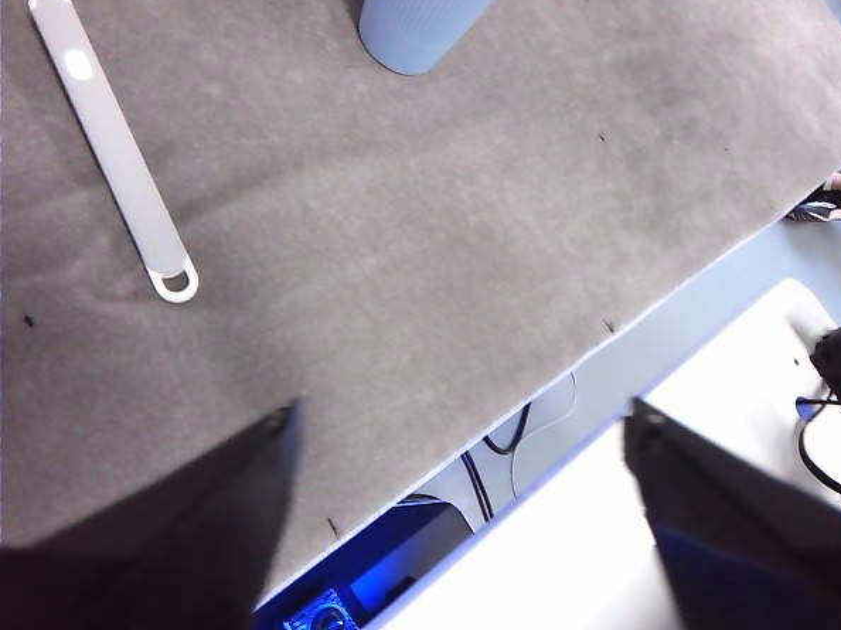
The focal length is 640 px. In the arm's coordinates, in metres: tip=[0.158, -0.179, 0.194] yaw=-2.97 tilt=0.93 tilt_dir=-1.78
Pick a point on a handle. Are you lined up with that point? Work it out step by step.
Handle: pixel (102, 119)
Spot straight below the gripper: (274, 533)
Offset right in the image: about -0.108 m
Offset up in the image: about 0.176 m
Image right, in the arm's axes = (cos(yaw), sin(yaw)) = (cos(-2.97), sin(-2.97)) = (-0.985, -0.171)
Image up, in the arm's axes = (-sin(yaw), cos(yaw)) = (0.171, -0.985)
Move = offset right * image right + offset up * image up = -0.108 * (-0.985, -0.171) + 0.176 * (0.171, -0.985) = (0.136, -0.155) m
Target = tip + move = (0.158, -0.179) + (0.136, -0.155) = (0.294, -0.334) m
Distance to move = sqrt(0.136^2 + (-0.155)^2) = 0.206 m
Lined up (within 0.02 m)? 0.206 >= 0.02, so no
